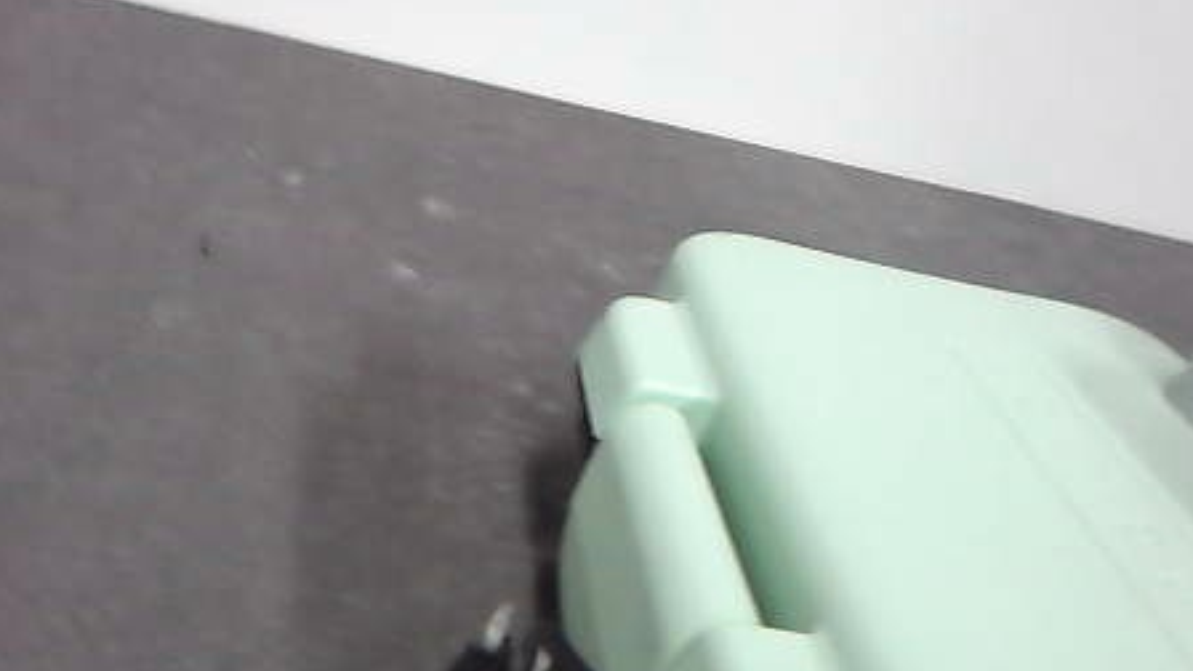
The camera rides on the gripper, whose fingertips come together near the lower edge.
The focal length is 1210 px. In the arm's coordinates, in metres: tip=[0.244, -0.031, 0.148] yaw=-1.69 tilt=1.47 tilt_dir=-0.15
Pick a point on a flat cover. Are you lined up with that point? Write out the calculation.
Flat cover: at (978, 589)
Going straight down, the gripper lands: below the picture
Offset right in the picture ~ 0.098 m
Offset up in the picture ~ 0.090 m
Picture right, in the arm's axes = (cos(yaw), sin(yaw)) = (cos(-1.69), sin(-1.69)) = (-0.119, -0.993)
Picture up, in the arm's axes = (-sin(yaw), cos(yaw)) = (0.993, -0.119)
Move = offset right * picture right + offset up * picture up = 0.098 * (-0.119, -0.993) + 0.090 * (0.993, -0.119) = (0.078, -0.108) m
Target = tip + move = (0.244, -0.031) + (0.078, -0.108) = (0.322, -0.139) m
Length of the move = sqrt(0.078**2 + (-0.108)**2) = 0.133 m
Lined up (within 0.02 m)? 0.133 >= 0.02, so no
